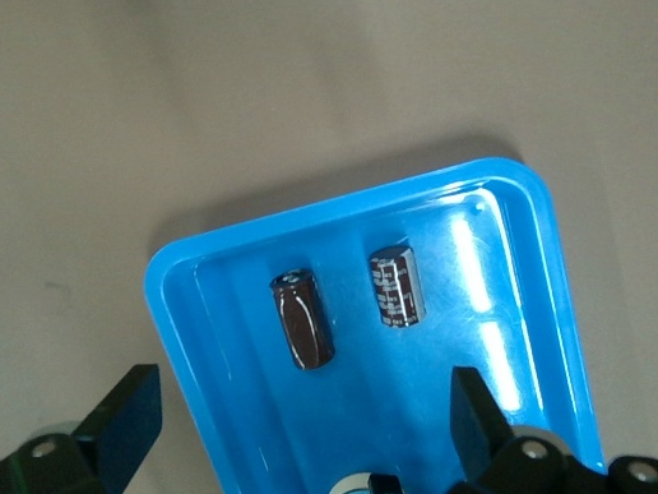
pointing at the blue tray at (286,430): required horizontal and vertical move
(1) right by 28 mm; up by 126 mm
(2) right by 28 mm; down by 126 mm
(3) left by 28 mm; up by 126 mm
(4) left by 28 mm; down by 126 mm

(4) left by 28 mm; down by 126 mm

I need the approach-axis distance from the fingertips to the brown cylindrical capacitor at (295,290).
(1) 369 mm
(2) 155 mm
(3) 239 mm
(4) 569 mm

(2) 155 mm

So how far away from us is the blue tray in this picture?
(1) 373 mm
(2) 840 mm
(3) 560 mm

(1) 373 mm

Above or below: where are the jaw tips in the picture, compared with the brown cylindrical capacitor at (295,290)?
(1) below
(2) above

(1) below

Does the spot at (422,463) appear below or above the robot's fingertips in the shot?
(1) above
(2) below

(2) below

